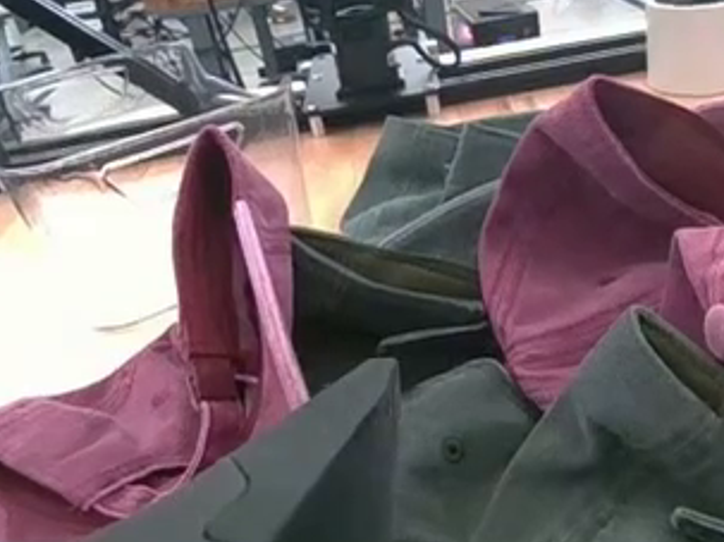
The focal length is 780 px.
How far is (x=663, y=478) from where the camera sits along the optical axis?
8.29 inches

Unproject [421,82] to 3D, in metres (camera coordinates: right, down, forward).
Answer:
(0.061, -0.184, 0.756)

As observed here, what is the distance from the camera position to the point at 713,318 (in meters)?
0.22

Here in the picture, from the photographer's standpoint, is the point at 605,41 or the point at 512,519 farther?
the point at 605,41

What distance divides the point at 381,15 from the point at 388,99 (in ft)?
0.25

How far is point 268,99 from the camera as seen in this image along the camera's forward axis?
0.47 metres

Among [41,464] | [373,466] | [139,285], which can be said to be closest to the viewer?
[373,466]

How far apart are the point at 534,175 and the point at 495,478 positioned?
0.14 m

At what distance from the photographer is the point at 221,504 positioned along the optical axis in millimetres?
68

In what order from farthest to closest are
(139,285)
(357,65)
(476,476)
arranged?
1. (357,65)
2. (139,285)
3. (476,476)

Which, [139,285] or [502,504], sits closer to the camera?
[502,504]

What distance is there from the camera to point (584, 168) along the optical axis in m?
0.32

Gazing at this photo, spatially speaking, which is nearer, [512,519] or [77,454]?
[512,519]

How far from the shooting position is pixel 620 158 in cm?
30.4

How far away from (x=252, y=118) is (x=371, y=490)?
400mm

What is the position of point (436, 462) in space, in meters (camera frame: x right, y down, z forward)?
(0.027, 0.067, 0.269)

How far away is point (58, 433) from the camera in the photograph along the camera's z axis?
33.8 centimetres

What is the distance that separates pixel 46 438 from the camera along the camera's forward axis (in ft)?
1.10

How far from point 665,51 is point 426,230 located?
1.261ft

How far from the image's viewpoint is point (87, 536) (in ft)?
1.03

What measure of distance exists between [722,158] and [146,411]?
0.27 metres

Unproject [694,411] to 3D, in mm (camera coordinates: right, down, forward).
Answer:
(93, 40, 205)

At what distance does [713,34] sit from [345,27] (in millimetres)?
324
